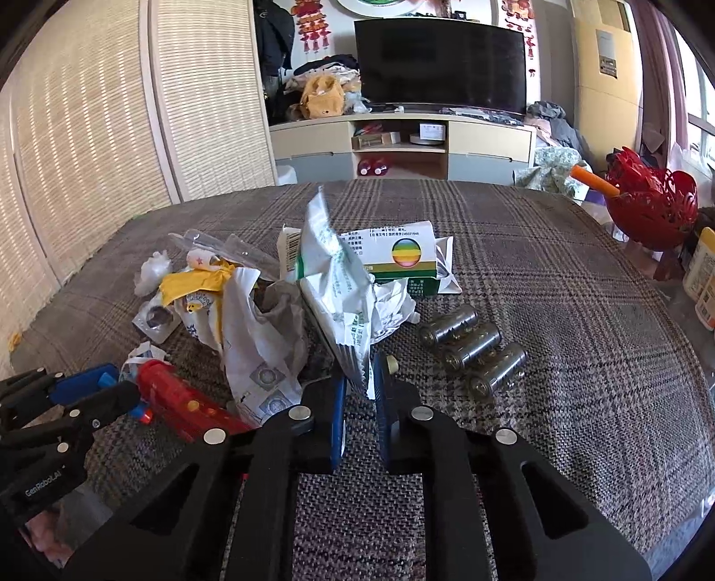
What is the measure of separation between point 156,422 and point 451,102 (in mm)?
1858

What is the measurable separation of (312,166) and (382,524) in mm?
1538

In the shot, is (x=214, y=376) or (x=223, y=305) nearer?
(x=223, y=305)

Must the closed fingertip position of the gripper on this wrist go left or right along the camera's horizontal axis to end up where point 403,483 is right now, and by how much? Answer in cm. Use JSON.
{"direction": "right", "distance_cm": 2.1}

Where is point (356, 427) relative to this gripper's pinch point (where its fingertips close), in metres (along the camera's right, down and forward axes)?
(-0.001, 0.033, 0.002)

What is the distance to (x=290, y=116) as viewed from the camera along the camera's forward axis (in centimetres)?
131.4

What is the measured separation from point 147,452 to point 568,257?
40.1 centimetres

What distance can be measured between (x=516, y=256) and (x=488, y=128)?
4.067 feet

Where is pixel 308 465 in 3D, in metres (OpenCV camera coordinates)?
(-0.013, 0.046, 0.063)

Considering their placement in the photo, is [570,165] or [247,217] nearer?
[247,217]

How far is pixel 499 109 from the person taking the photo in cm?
125.5

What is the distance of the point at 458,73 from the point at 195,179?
155.2 cm

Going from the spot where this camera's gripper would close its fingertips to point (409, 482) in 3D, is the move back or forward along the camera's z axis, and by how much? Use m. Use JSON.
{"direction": "back", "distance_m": 0.024}

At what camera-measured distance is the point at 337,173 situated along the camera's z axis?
4.574ft

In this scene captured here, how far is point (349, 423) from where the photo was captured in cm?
13.3

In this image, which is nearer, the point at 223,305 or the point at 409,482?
the point at 409,482

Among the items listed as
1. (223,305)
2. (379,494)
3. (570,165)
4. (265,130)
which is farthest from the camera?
(570,165)

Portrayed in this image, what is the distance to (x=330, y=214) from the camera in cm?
34.3

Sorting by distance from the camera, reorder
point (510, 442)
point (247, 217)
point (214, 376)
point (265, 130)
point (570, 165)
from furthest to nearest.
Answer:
point (570, 165) → point (265, 130) → point (247, 217) → point (214, 376) → point (510, 442)

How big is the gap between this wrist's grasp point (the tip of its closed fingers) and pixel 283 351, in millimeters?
38

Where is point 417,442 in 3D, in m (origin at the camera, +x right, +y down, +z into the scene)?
(0.017, 0.043, 0.069)

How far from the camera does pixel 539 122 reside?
1107 mm

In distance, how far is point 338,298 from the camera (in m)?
0.12

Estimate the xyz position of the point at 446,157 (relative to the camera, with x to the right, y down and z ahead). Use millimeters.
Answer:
(462, -705, 1251)

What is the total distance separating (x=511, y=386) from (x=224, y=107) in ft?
3.35

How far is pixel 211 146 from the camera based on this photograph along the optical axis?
2.290 ft

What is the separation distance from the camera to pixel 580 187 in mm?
915
